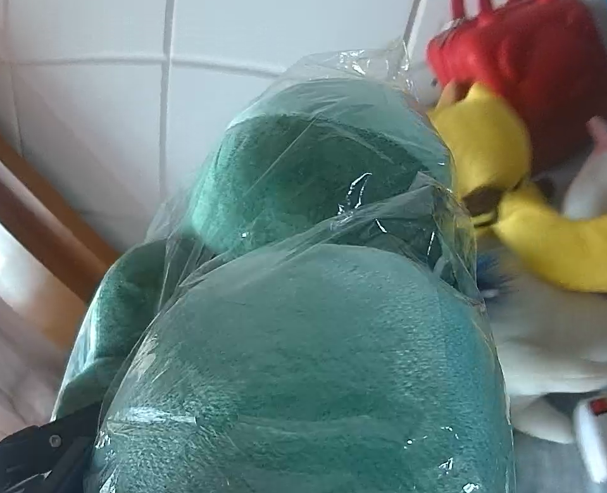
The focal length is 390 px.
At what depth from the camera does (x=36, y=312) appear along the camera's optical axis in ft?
3.481

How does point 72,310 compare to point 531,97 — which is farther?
point 72,310

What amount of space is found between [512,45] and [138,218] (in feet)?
3.079

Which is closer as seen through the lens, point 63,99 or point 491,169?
point 491,169

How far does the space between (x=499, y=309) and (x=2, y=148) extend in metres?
1.134

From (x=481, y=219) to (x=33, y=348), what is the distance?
1739 millimetres

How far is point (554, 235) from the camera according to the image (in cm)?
29.3

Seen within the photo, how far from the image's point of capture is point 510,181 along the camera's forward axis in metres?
0.366

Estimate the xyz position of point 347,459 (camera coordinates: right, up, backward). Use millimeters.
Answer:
(9, -41, -69)

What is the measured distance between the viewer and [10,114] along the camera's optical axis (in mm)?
809

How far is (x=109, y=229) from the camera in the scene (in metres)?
1.022

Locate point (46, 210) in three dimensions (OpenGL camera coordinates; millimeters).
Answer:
(-653, 127, -855)

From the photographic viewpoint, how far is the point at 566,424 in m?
0.265

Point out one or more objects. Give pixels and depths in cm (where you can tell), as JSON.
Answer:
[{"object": "red bag", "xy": [530, 57], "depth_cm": 45.5}, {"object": "neck pillow", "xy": [308, 405]}]

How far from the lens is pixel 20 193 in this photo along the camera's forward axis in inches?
32.52

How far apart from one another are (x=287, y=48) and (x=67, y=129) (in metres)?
0.577

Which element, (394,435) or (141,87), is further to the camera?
(141,87)

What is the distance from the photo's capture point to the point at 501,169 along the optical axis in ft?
1.184
